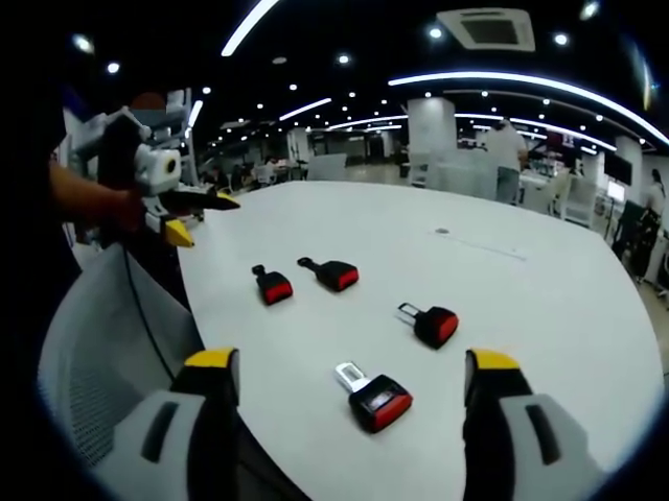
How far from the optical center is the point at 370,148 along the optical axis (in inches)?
228.31

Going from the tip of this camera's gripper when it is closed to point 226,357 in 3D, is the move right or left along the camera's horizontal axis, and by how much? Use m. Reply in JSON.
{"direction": "left", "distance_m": 0.061}

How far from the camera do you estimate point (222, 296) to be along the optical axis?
1.248 ft

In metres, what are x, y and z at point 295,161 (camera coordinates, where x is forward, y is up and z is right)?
(5.757, 2.671, -1.332)

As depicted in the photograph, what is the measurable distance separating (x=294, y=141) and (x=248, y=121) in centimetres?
164.2

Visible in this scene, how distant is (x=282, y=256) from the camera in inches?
20.36

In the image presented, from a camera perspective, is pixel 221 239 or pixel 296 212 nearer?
pixel 221 239

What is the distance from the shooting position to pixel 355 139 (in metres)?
5.819

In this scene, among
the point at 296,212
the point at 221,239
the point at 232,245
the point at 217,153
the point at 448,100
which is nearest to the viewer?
the point at 232,245

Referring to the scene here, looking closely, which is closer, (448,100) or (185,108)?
(185,108)

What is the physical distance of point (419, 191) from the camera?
3.618 feet

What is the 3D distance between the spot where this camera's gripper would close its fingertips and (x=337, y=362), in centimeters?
13.7

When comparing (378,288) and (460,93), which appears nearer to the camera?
(378,288)

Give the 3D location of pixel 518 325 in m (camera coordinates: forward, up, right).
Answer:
(0.245, -0.107, 0.271)

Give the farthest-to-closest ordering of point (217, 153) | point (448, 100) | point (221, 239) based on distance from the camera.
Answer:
point (217, 153)
point (448, 100)
point (221, 239)

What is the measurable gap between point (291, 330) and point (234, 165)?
681.1 centimetres

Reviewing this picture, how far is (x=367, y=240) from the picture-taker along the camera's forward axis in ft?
1.839

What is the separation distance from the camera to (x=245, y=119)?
522.6 cm

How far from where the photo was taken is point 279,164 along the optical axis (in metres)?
5.587

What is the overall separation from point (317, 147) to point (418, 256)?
6494 mm

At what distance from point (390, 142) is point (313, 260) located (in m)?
6.213

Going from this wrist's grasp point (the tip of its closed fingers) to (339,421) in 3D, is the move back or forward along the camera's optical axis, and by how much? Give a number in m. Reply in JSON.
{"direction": "forward", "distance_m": 0.049}

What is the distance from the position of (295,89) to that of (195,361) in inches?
229.93

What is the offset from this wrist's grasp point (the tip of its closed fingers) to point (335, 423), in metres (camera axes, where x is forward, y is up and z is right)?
(0.047, -0.106, -0.011)

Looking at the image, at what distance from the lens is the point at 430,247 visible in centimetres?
49.8

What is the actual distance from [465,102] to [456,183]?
207.55 inches

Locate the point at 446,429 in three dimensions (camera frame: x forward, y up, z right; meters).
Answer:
(0.146, -0.171, 0.102)
